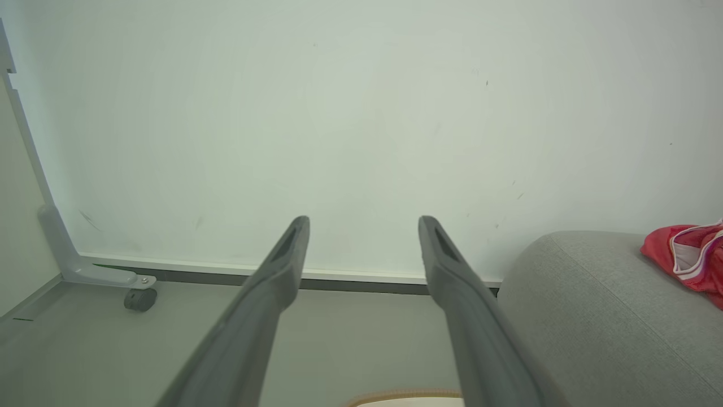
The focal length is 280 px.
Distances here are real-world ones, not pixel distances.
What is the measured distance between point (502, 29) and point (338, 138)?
0.39 metres

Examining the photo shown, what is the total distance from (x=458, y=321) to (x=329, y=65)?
552 millimetres

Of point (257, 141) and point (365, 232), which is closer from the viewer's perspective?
point (257, 141)

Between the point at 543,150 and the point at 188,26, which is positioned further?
the point at 543,150

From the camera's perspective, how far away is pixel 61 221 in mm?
573

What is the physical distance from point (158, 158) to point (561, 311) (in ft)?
2.88

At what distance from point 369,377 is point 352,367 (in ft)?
0.15

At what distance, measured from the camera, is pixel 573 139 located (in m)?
0.63

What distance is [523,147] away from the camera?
0.63m

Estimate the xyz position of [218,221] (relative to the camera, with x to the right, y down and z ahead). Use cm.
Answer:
(-35.2, 1.1, 66.6)

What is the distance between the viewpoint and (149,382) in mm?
516

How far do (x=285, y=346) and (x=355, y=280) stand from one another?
247 millimetres

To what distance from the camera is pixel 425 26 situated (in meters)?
0.50

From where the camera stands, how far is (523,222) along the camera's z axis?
0.73 m

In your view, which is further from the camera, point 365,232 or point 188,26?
point 365,232

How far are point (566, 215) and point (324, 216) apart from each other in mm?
653

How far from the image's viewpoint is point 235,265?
73.2 centimetres

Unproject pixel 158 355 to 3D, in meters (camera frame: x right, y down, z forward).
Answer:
(-0.435, 0.296, 0.566)

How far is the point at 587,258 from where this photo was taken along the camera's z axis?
0.51 m

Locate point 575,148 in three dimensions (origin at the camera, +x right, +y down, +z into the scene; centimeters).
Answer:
(51.2, -16.5, 64.1)

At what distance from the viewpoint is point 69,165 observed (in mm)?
567
